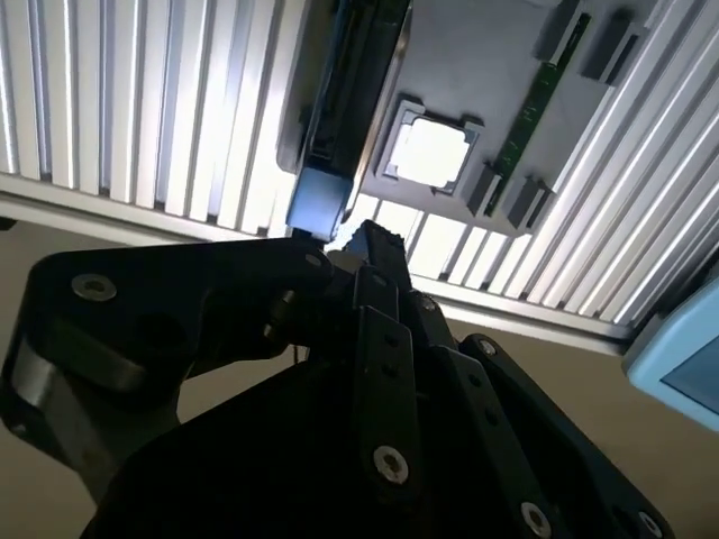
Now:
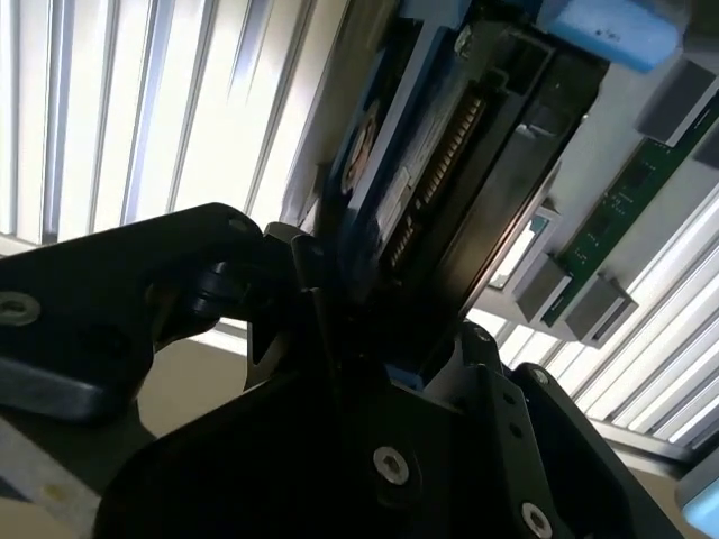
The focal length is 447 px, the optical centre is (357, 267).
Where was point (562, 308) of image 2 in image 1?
[496, 200]
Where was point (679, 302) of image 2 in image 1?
[596, 195]
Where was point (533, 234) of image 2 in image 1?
[468, 145]
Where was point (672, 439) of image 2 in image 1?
[615, 320]
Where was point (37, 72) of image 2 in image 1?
[90, 60]
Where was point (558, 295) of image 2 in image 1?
[493, 192]
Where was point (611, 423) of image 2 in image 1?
[563, 310]
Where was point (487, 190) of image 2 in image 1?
[378, 64]
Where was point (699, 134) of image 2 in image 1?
[571, 52]
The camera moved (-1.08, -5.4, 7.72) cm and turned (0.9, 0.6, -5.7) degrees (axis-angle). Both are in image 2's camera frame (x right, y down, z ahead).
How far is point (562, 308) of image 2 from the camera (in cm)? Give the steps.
Match in image 1: (496, 200)
Lens distortion: small
With the camera's turn undone = (496, 200) rotated by (-0.9, -0.6, 5.7) degrees = (496, 221)
Disparity in y = 221 - 308 = -87 px
Pixels from centre = 221 - 267 = -46 px
Depth = (focal length × move down - pixels from centre × move ahead) / disparity = (447 × (-5.4) - (-46) × 7.72) / (-87) = (-2413.8 - (-355.12)) / (-87) = -2058.68 / (-87) = 23.7 cm
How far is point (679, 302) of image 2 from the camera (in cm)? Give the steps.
Match in image 1: (596, 195)
Lens distortion: small
With the camera's turn undone = (596, 195) rotated by (-0.9, -0.6, 5.7) degrees = (595, 226)
Disparity in x = 595 - 679 = -84 px
Pixels from centre = 595 - 357 = 238 px
Depth = (focal length × move right - pixels from centre × move ahead) / disparity = (447 × (-1.08) - 238 × 7.72) / (-84) = (-482.76 - 1837.36) / (-84) = -2320.12 / (-84) = 27.6 cm
